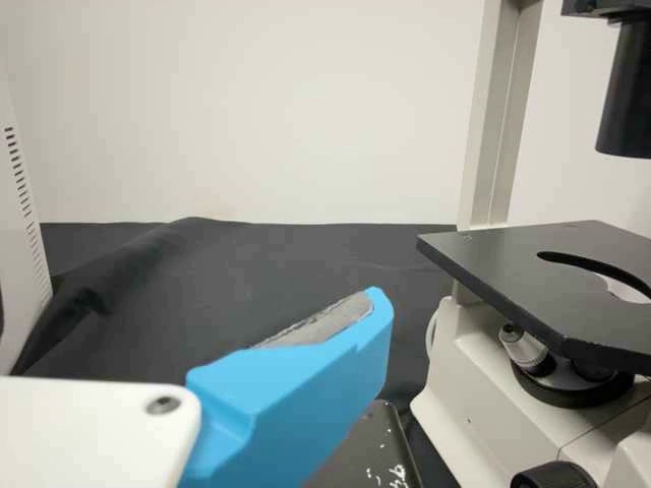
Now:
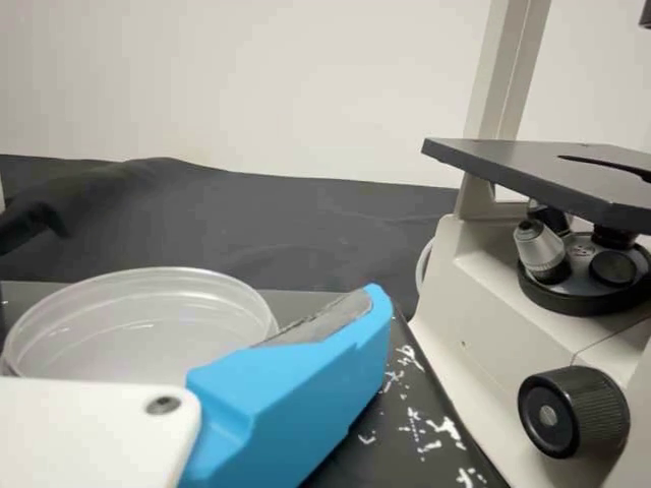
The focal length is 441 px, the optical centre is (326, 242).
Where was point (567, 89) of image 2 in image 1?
[580, 167]
